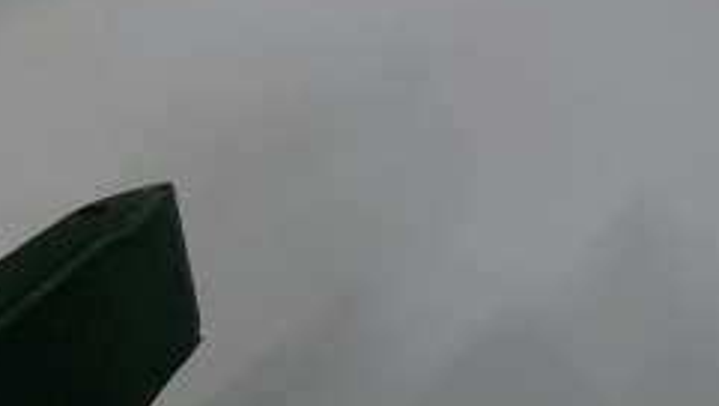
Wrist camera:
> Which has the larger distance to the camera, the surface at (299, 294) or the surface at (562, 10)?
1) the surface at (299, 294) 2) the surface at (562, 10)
2
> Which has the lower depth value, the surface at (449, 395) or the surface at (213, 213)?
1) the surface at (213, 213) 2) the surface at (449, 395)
2
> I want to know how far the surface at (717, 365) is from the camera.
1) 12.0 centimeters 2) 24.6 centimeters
1
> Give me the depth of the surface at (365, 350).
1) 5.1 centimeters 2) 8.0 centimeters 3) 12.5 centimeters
3
